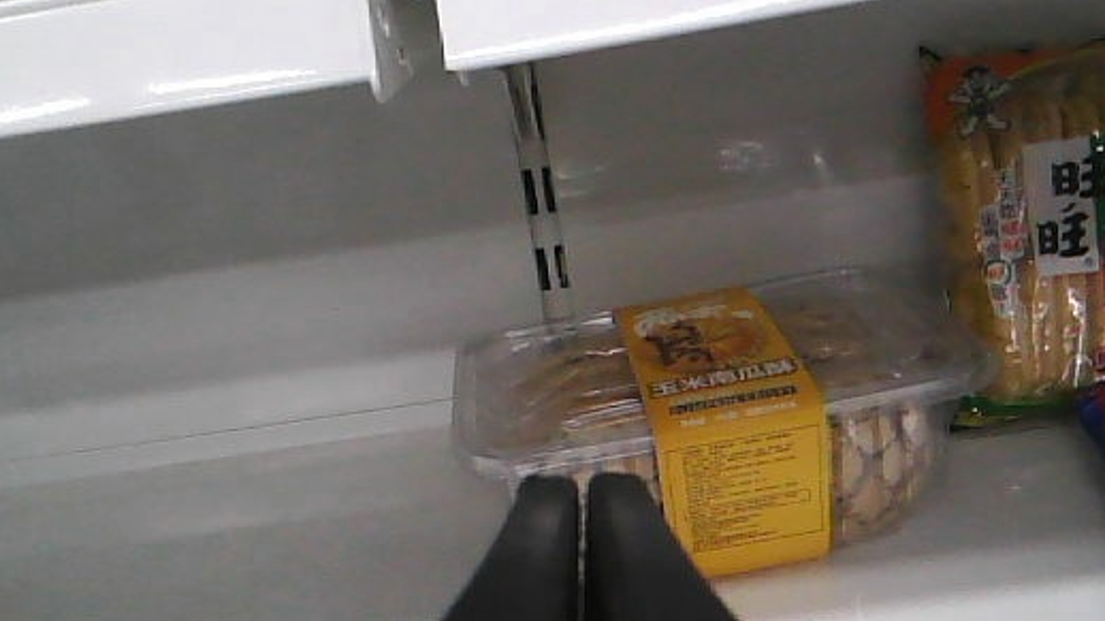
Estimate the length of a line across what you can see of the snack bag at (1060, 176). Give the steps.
Real span ≈ 17.8 cm
Edges: (1047, 51), (1082, 386)
Apparent span = √((1082 - 1047)² + (386 - 51)²) = 337 px
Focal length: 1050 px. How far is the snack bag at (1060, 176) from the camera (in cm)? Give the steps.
Distance = focal length × real span / apparent span = 1050 × 17.8 / 337 = 55.5 cm
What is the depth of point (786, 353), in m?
0.478
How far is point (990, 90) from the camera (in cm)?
56.0
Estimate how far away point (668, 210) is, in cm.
63.0
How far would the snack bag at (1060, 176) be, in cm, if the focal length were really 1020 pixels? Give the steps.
Distance = focal length × real span / apparent span = 1020 × 17.8 / 337 = 53.9 cm
